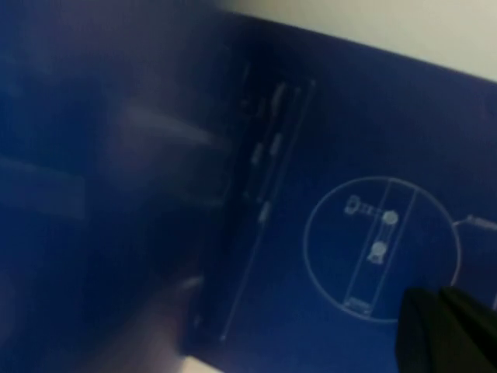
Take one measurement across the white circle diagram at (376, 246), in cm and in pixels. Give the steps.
Real span ≈ 4.0 cm
Edge pixels: (316, 287), (441, 204)
Apparent span = √((441 - 316)² + (287 - 204)²) = 150 px
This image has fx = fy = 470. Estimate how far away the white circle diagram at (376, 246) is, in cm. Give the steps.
Distance = focal length · real span / apparent span = 470 · 4.0 / 150 = 12.5 cm
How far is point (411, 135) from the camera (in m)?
0.13
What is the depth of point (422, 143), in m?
0.12
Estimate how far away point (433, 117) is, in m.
0.12
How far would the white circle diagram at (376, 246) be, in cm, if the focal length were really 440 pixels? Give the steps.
Distance = focal length · real span / apparent span = 440 · 4.0 / 150 = 11.7 cm
